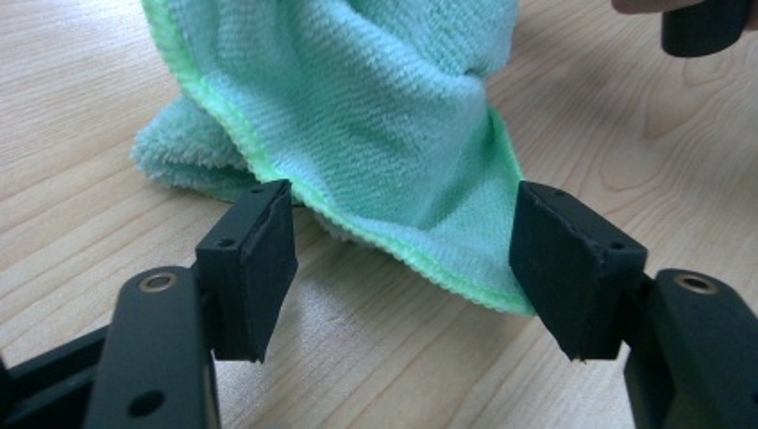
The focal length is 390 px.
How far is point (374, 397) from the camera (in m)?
0.111
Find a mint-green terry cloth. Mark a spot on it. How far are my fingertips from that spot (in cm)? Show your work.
Where the fingertips would meet: pixel (396, 197), depth ~ 10.8 cm
Mint-green terry cloth: pixel (333, 100), depth ~ 10.8 cm
Forward = object depth - fingertip depth = 10.8 - 10.8 = 0.0 cm
Right of the fingertips ~ -1.7 cm
Down from the fingertips ~ -2.7 cm
Total distance = sqrt(forward**2 + right**2 + down**2) = sqrt(0.0**2 + (-1.7)**2 + (-2.7)**2) = 3.2 cm
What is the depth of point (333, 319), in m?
0.119
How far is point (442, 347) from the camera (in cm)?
12.0
